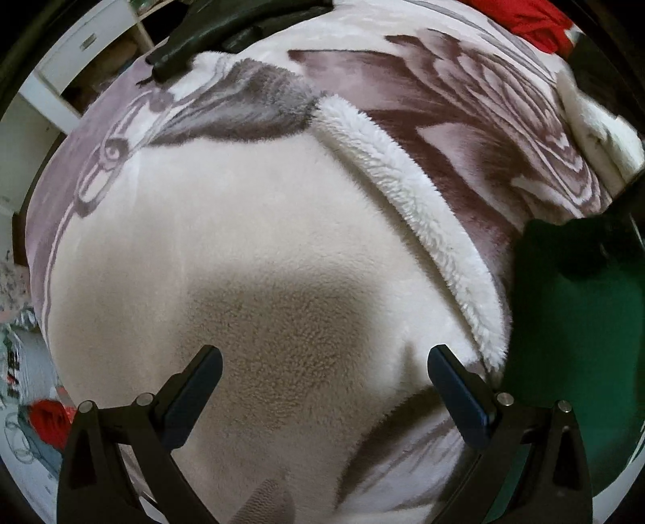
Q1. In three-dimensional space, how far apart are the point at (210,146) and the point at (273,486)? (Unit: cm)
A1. 25.3cm

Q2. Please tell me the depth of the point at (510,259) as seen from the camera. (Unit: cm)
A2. 14.0cm

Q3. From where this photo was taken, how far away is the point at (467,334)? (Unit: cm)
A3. 13.3cm

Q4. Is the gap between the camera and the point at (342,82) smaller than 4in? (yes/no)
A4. No

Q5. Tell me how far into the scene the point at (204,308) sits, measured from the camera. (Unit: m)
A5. 0.139m

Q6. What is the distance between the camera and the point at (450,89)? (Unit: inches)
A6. 6.6in

